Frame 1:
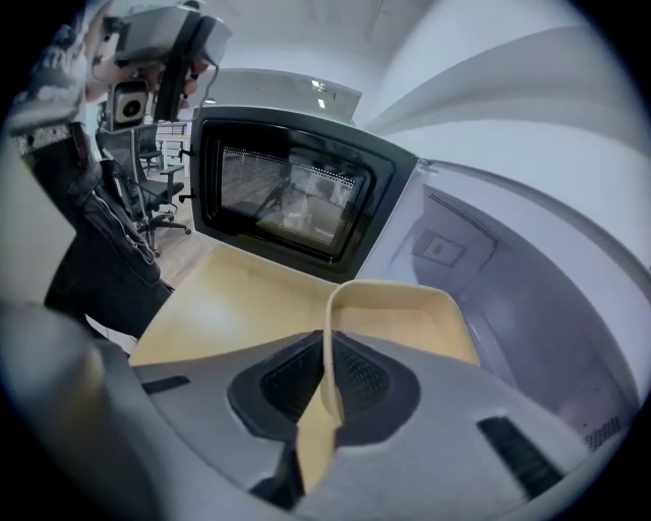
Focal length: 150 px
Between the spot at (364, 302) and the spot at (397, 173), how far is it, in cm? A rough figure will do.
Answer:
16 cm.
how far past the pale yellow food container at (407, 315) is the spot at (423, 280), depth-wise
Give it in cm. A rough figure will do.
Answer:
13 cm.
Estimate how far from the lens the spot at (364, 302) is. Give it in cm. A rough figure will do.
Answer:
15 cm.
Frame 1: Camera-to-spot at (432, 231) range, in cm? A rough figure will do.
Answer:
24 cm.
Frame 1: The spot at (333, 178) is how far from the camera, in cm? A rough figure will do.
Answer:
20 cm.
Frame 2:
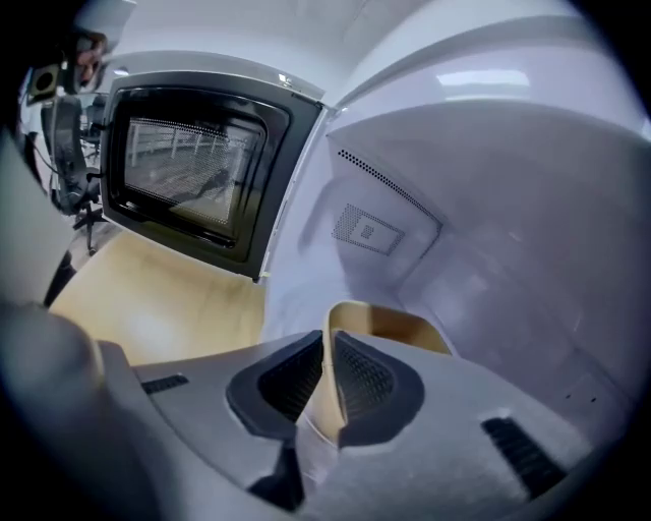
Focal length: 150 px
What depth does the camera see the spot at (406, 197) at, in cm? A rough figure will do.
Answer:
20 cm.
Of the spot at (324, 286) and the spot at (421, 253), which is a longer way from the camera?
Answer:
The spot at (421, 253).
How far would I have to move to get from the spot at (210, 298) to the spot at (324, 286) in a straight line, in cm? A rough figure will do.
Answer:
17 cm.
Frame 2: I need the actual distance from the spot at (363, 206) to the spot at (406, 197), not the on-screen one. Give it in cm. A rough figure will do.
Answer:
7 cm.
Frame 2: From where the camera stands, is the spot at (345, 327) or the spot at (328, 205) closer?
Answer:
The spot at (345, 327).
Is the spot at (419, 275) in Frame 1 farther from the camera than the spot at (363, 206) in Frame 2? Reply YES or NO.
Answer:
YES.
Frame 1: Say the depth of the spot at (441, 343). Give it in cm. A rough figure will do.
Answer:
14 cm.
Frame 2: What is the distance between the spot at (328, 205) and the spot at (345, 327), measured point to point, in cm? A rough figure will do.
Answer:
15 cm.
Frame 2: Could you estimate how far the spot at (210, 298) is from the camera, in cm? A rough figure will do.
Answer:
18 cm.
